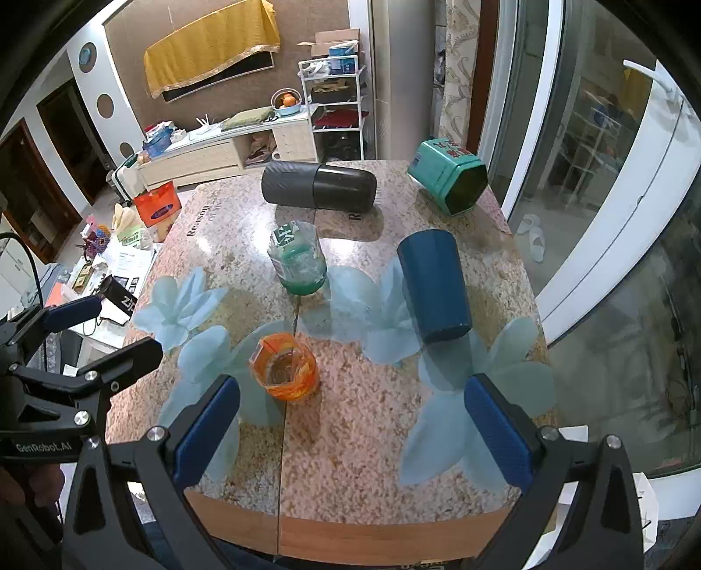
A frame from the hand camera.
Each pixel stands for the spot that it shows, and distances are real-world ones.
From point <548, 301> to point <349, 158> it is 150 cm.
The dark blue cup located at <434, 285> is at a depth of 28 cm.
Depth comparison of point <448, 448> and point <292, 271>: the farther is point <292, 271>.
